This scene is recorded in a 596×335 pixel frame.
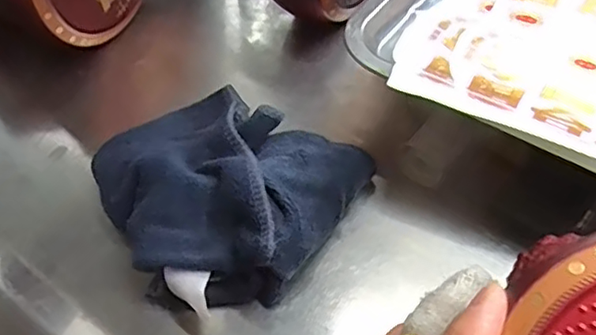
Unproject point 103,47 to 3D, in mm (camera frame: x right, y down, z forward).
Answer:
(-158, -98, 484)

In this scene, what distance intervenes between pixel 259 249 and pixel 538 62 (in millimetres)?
211

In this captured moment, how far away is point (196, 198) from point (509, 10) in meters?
0.243

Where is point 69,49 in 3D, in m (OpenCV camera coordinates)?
(-0.178, -0.092, 0.464)

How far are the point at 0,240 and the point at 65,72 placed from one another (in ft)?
0.455

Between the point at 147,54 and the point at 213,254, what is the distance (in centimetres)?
23.0

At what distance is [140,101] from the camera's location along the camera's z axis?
1.670 feet

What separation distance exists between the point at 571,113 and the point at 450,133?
0.068 meters

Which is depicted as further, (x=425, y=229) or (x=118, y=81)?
(x=118, y=81)

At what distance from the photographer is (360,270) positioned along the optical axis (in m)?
0.350

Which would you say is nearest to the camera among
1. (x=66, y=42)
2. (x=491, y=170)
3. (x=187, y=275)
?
(x=187, y=275)

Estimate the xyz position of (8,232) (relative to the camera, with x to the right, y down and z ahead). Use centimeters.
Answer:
(-20.5, 4.6, 42.1)

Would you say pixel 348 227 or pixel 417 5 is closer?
pixel 348 227

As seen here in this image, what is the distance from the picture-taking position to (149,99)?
51.7 cm

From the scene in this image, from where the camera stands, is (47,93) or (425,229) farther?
(47,93)

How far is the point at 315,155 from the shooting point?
0.350 m

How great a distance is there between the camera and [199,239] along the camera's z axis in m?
0.330

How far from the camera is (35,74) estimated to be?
18.76 inches

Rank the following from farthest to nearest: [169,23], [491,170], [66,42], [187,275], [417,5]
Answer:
[169,23]
[66,42]
[417,5]
[491,170]
[187,275]

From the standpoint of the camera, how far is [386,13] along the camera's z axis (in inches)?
15.25

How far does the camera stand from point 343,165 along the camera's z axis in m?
0.355

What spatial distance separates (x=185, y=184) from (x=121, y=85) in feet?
0.605

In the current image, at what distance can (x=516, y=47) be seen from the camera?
38.0 cm
